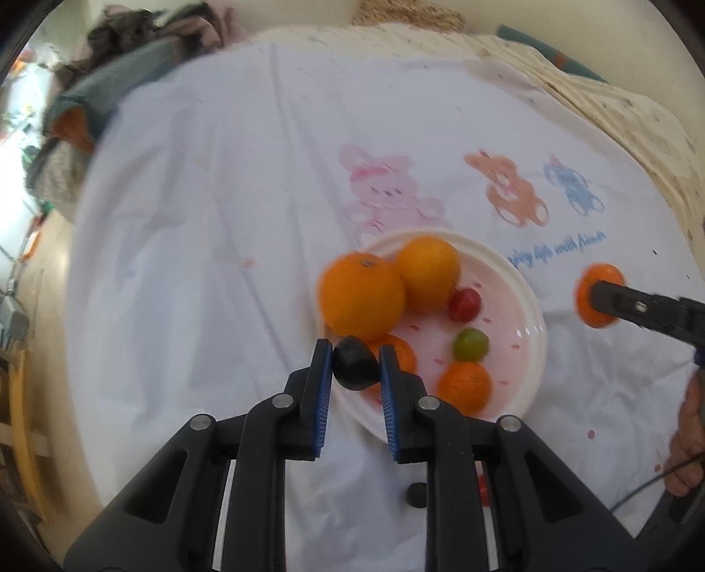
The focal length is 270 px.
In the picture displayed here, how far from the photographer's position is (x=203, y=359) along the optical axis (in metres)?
0.179

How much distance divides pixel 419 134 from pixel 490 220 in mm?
167

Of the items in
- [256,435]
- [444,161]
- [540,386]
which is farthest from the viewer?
[444,161]

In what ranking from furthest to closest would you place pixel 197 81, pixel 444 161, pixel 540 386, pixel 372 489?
pixel 197 81 > pixel 444 161 > pixel 540 386 > pixel 372 489

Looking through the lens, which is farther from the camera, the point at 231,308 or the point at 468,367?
the point at 231,308

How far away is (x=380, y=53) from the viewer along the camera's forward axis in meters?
0.546

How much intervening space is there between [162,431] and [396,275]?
0.700 feet

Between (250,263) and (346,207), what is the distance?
115 millimetres

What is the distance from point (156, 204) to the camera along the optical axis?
0.239 metres

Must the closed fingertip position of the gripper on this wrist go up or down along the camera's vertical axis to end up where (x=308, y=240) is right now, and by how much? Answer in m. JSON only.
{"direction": "up", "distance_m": 0.074}

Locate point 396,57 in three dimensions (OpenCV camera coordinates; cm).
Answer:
(11.5, -60.7, 54.0)

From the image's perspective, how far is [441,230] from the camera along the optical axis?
0.821 feet

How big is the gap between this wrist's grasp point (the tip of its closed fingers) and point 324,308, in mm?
56

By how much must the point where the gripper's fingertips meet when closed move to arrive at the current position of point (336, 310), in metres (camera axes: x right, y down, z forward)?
(-0.011, -0.017, 0.042)

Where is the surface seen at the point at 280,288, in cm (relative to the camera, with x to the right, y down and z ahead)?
(-6.2, 0.6, 22.3)

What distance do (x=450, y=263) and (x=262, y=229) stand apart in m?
0.174

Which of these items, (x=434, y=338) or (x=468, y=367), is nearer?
(x=468, y=367)

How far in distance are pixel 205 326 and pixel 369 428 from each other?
146 millimetres

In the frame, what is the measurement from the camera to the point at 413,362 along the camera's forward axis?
186mm

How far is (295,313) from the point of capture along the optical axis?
215mm

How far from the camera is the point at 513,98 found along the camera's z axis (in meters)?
0.467

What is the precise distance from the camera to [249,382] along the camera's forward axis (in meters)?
0.181

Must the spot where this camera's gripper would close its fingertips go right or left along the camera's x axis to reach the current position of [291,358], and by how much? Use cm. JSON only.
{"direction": "left", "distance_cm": 4.7}

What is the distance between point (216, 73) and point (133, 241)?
0.401 m

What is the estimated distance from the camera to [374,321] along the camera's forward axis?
0.175m

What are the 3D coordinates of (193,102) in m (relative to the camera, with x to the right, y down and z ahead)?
(-0.273, -0.306, 0.326)

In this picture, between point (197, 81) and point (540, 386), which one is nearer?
point (540, 386)
